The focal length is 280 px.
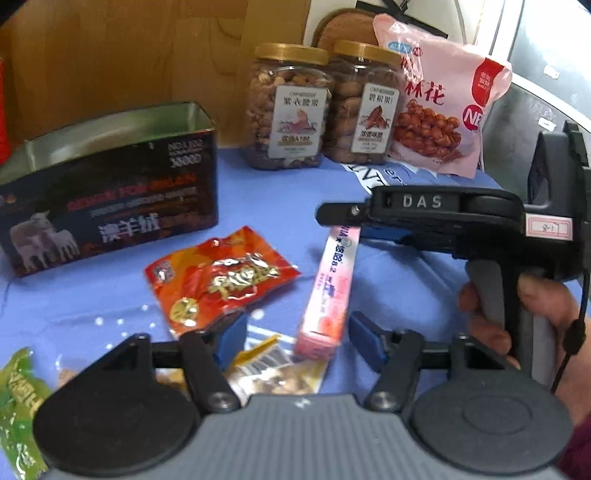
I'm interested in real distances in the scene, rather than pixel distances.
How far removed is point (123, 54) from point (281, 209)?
289 millimetres

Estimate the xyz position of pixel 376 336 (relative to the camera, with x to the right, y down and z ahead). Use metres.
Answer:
(0.031, 0.035, 0.108)

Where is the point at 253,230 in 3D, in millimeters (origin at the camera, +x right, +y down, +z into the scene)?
(-42, -20, 232)

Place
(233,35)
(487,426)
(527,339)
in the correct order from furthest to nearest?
(233,35) > (527,339) > (487,426)

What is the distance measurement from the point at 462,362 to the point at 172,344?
99 mm

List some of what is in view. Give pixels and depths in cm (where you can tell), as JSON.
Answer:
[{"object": "yellow snack packet", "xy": [273, 373], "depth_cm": 14.4}, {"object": "green packet", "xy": [19, 403]}, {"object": "wooden panel", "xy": [129, 55], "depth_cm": 22.1}, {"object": "pink candy box", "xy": [331, 292], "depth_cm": 15.0}, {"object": "red snack packet", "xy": [218, 281], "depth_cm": 16.9}, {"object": "pink snack bag", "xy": [443, 103], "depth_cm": 32.5}]

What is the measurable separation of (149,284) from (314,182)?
210 mm

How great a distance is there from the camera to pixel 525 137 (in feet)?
1.307

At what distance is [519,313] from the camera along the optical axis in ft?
0.358

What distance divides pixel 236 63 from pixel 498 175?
22.47 inches

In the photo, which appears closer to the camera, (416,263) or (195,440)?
(195,440)

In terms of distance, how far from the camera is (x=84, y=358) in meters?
0.117

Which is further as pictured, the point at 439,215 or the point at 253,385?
the point at 253,385

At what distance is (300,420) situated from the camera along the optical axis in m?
0.053

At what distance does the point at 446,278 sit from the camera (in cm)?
22.0

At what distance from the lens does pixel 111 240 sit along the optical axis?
0.587ft

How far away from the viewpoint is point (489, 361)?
0.069 meters

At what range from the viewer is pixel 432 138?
0.365 metres
